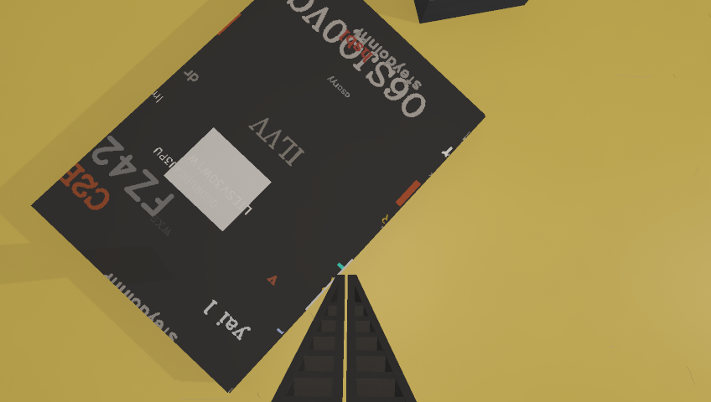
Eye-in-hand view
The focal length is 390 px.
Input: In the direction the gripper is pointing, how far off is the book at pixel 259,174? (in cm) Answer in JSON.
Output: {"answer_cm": 5.6}
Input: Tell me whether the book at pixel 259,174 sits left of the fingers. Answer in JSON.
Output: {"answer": true}
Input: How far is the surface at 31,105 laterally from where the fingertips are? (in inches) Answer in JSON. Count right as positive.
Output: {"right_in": -6.5}
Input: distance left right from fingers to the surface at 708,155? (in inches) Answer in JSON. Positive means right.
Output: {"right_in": 8.5}
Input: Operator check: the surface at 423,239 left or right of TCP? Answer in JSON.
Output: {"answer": "right"}
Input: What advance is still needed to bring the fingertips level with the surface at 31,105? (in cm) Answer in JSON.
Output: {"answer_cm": 7.6}
